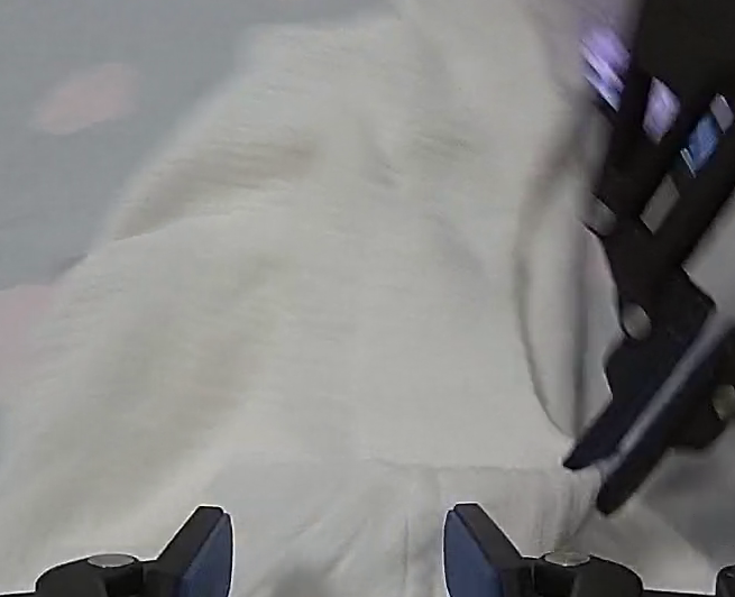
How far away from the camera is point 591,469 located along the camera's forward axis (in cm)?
23.6

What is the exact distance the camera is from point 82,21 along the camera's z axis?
0.533 metres

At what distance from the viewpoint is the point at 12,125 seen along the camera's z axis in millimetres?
471

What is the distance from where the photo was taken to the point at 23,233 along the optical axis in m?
0.413

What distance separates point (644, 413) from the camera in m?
0.217

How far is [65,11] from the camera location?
545mm

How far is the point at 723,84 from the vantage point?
191mm

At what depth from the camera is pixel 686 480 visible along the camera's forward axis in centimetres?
30.0

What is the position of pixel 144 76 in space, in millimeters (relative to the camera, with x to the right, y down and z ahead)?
(-134, -134, 484)

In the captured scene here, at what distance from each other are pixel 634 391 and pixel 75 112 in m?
0.377

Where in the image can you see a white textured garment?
(340, 296)

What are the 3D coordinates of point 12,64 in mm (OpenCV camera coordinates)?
(-237, -158, 514)
